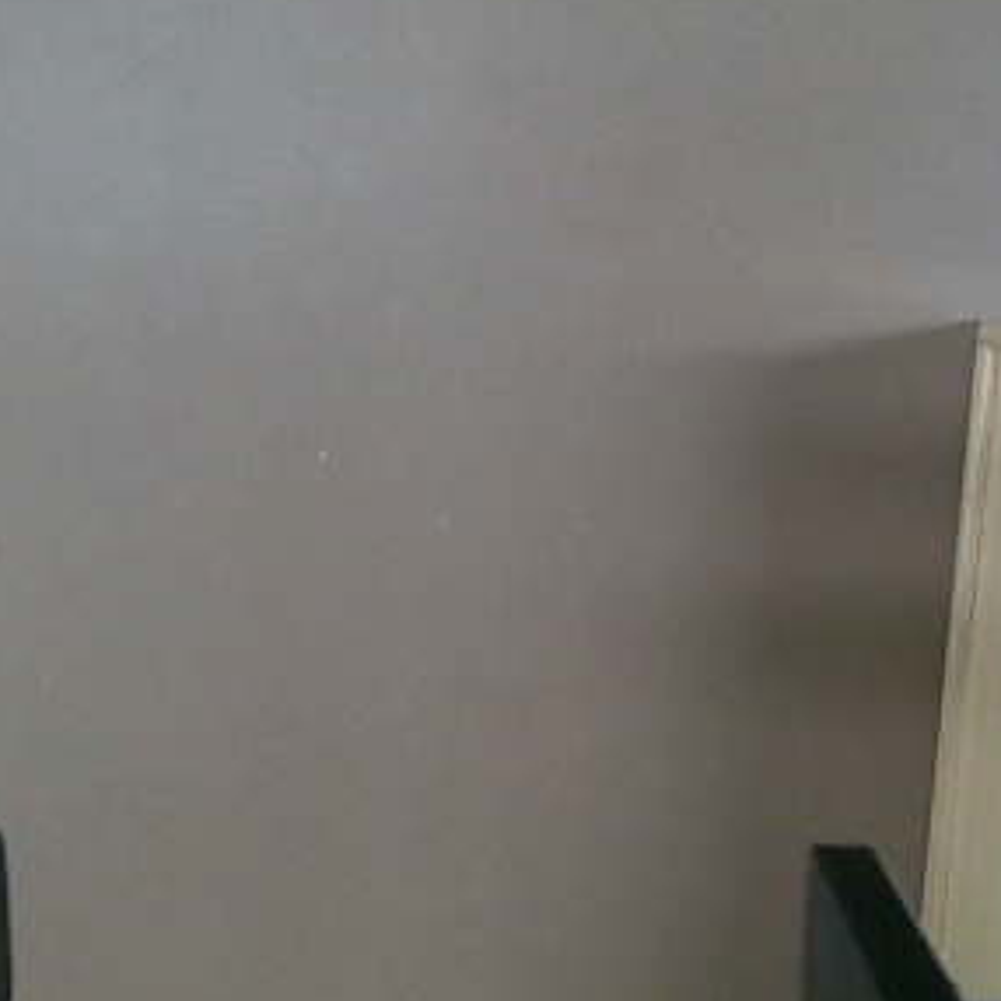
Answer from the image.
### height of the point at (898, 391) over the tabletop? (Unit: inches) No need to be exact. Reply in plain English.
Its height is 0 inches.

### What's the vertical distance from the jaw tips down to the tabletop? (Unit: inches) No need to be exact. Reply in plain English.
The tips are 19 inches up.

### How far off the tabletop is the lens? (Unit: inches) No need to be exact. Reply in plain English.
It's 25 inches up.

